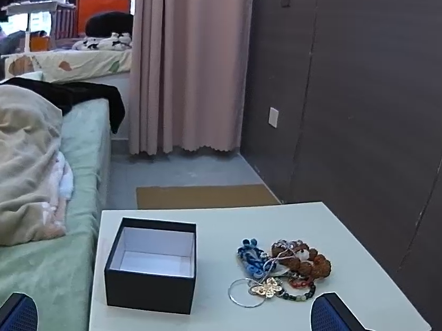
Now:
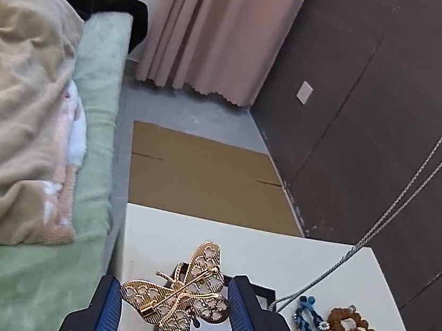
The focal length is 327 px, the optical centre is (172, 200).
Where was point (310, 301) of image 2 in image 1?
[253, 242]
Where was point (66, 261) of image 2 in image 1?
[61, 245]
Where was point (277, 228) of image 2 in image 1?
hidden
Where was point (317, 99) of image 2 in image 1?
[283, 118]
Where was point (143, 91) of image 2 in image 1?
[140, 163]
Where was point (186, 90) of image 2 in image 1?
[177, 152]
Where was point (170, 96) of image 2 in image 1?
[165, 161]
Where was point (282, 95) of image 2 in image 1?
[260, 129]
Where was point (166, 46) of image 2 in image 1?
[147, 118]
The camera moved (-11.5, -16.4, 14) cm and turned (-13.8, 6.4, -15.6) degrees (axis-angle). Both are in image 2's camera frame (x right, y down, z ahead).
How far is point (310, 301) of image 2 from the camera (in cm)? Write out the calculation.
In image 1: (253, 242)
Lens distortion: too large to triangulate
Depth by eye ≈ 38.1 cm
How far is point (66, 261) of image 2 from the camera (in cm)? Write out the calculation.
In image 1: (61, 245)
Lens distortion: too large to triangulate
Depth by eye ≈ 32.4 cm
